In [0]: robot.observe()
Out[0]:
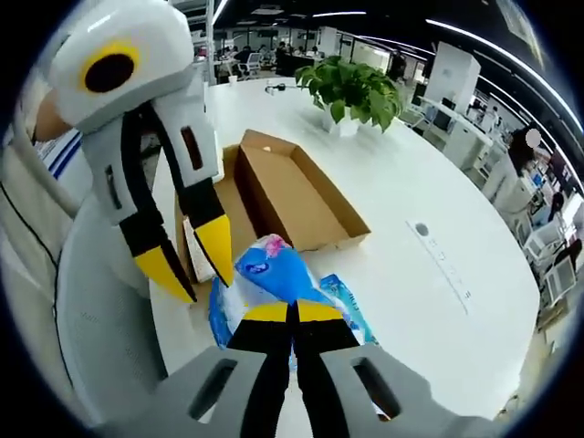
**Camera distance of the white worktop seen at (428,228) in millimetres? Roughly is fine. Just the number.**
398

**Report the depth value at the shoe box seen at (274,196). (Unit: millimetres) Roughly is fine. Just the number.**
312

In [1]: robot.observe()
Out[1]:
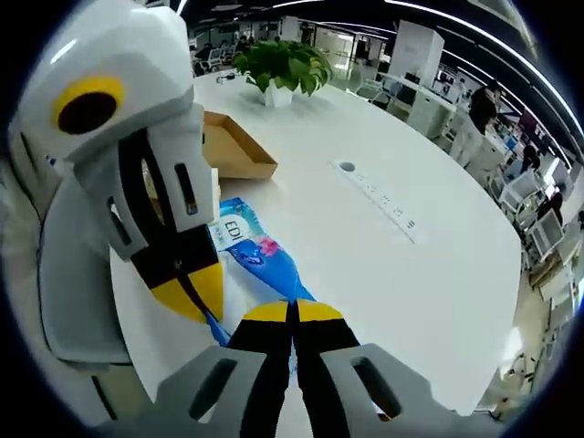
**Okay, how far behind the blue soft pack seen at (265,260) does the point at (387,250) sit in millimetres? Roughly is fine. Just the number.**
177

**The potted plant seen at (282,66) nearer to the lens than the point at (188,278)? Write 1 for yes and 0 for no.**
0

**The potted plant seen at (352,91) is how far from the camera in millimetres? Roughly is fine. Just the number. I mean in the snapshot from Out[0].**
476

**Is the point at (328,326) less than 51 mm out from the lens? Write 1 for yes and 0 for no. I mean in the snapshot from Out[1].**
0

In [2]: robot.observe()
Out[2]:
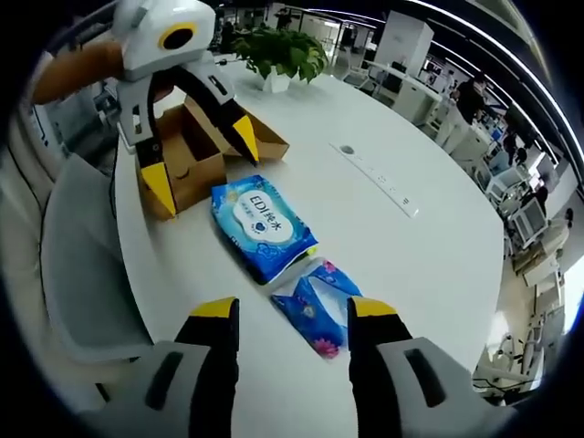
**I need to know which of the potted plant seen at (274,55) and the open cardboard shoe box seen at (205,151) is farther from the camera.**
potted plant

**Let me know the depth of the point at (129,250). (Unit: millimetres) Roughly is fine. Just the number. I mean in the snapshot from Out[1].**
74

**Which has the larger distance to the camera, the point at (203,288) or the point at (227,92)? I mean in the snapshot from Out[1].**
point at (227,92)

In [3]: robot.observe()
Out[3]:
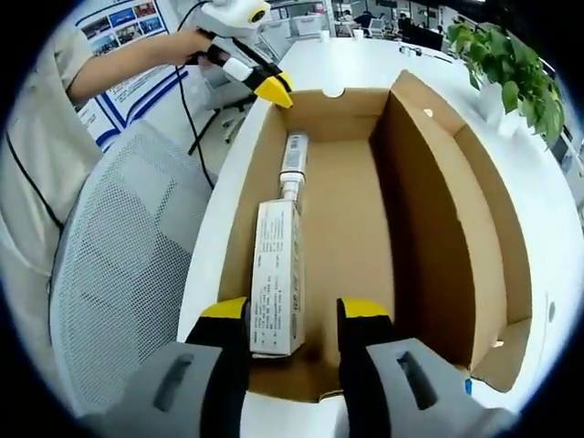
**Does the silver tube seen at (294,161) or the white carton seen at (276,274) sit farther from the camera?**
silver tube

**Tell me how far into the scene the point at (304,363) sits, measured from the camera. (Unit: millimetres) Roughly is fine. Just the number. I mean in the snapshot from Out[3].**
137

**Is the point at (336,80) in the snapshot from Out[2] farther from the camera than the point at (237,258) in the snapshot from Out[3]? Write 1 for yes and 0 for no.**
1

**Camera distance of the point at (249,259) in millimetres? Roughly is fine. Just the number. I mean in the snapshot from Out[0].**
145

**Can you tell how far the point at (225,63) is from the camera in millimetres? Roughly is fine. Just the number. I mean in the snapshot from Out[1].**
3628

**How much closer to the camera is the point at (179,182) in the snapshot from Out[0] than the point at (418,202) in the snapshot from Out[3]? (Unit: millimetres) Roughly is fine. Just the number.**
57

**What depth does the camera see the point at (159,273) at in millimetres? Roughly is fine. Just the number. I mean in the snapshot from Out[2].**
258

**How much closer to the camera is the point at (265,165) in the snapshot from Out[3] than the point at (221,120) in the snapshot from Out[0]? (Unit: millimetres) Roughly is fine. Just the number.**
518

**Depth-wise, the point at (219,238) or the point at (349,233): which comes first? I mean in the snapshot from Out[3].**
point at (349,233)

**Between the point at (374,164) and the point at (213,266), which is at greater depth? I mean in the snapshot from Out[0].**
point at (374,164)

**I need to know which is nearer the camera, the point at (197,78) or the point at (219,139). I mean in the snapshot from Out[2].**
point at (197,78)

